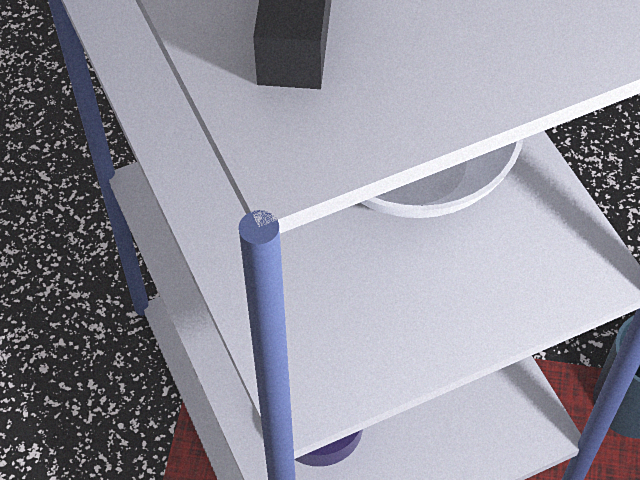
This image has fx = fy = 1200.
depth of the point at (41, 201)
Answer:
Somewhere near 114.8 centimetres.
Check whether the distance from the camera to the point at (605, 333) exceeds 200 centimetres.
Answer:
no
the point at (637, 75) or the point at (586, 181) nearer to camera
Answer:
The point at (637, 75) is the nearer one.
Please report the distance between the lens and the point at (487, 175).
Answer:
Around 63.6 centimetres.
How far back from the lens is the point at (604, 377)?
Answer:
It's about 99.0 centimetres away.
